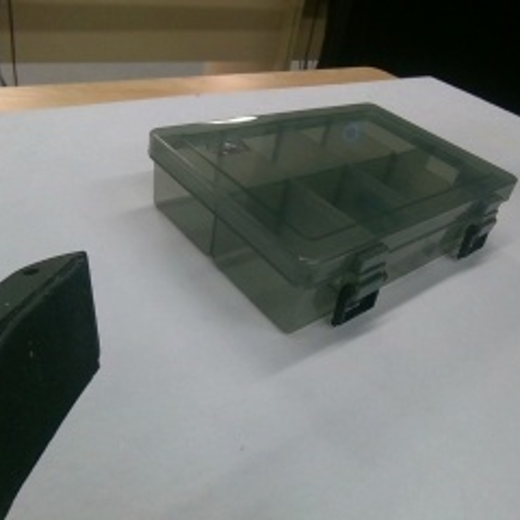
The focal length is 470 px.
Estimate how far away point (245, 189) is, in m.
0.232
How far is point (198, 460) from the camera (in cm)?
16.5
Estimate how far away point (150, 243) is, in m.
0.256
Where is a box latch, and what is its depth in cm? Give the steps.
Pixel: (358, 293)
Endpoints: (344, 322), (383, 245)
Span in pixels = √((383 − 344)² + (322 − 245)²) = 86 px
Physical span ≈ 4.3 cm
Distance from the camera = focal length × physical span ÷ span in pixels = 470 × 4.3 ÷ 86 = 23.5 cm
